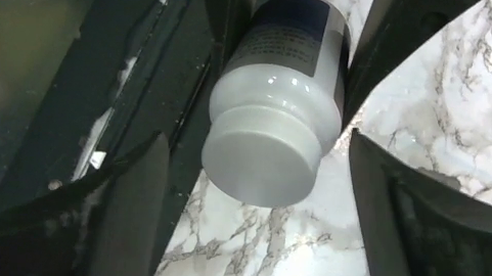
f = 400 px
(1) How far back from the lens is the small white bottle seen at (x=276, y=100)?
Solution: Approx. 13.1 centimetres
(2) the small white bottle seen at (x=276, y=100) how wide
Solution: Approx. 4.6 centimetres
